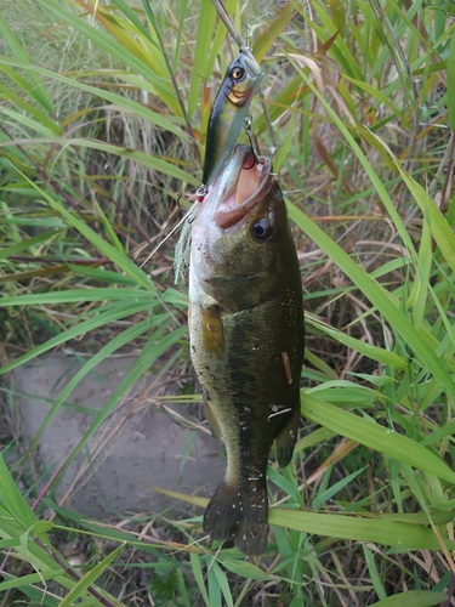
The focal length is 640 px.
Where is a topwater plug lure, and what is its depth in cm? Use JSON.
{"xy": [229, 114], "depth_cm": 41.7}
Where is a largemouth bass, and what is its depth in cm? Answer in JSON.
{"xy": [248, 339], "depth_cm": 49.1}
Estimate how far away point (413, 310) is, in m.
0.534
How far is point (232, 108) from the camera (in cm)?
41.4
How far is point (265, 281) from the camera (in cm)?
47.7
